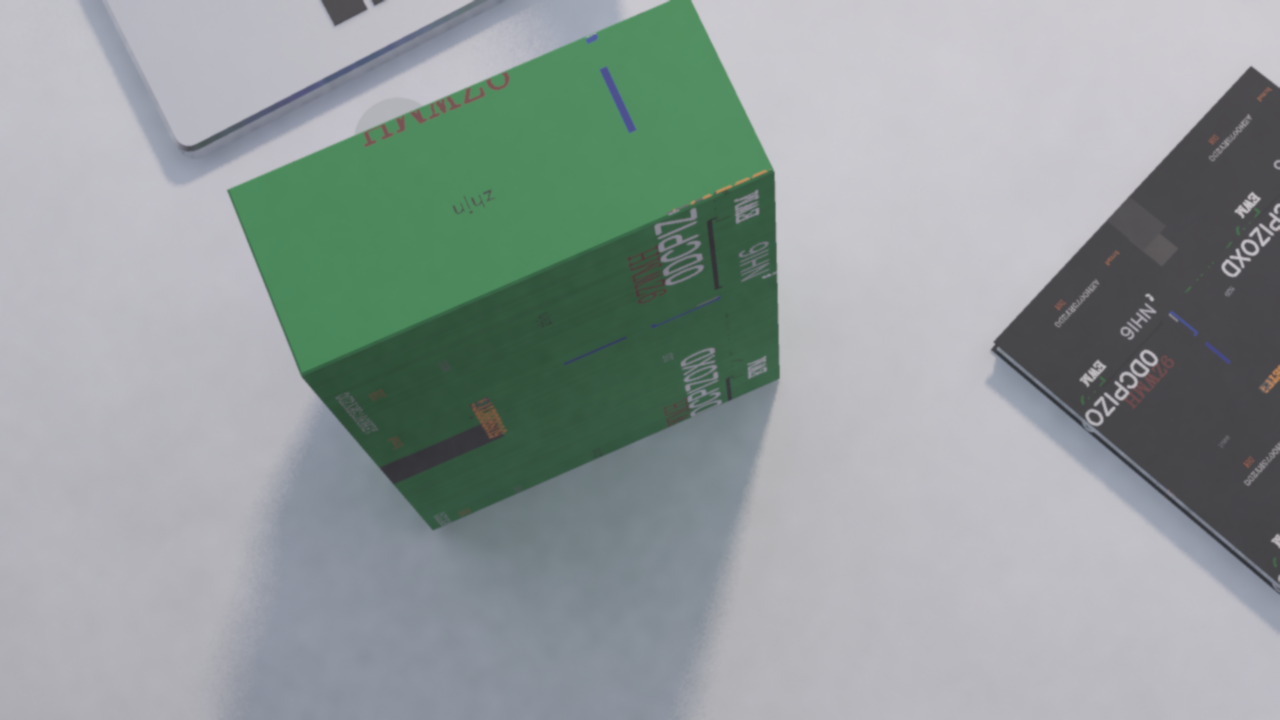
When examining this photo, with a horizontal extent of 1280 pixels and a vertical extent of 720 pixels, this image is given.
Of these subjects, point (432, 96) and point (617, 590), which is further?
point (432, 96)

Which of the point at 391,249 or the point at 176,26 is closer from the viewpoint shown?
the point at 391,249

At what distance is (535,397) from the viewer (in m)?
0.724

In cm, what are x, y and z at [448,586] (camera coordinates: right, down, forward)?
(-7.6, 9.0, 82.6)

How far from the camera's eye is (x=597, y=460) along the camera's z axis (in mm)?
836

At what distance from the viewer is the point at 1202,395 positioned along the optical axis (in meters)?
0.814

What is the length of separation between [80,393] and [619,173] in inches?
13.28

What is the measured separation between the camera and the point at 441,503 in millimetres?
800

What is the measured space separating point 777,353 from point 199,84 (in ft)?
0.913

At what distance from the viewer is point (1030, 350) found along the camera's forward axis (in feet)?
2.702

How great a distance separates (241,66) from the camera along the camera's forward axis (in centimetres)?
88.2

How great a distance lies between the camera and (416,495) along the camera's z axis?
2.544 feet

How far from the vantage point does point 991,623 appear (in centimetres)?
80.7

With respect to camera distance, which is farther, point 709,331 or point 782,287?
point 782,287

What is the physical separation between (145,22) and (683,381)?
296 millimetres

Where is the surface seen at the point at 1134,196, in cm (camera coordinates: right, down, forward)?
(20.0, -6.6, 83.8)

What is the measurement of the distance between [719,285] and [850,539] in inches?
6.60
